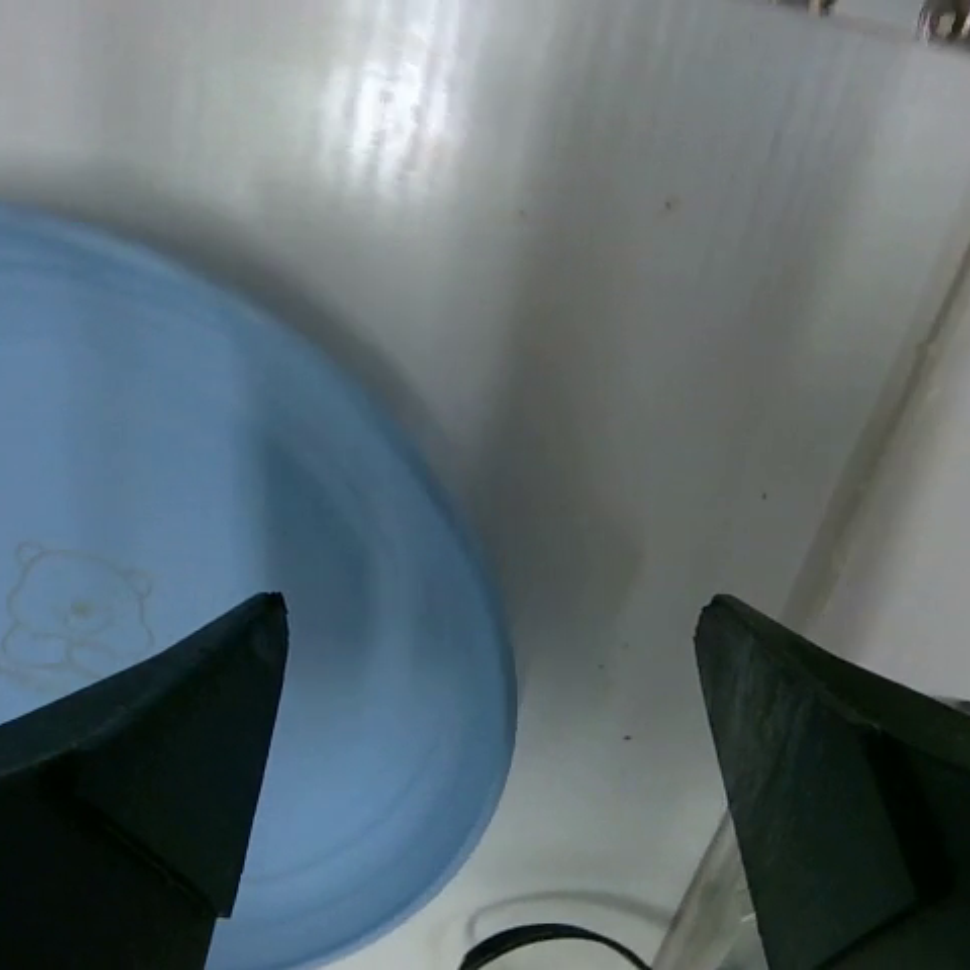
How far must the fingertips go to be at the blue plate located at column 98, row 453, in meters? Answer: 0.087
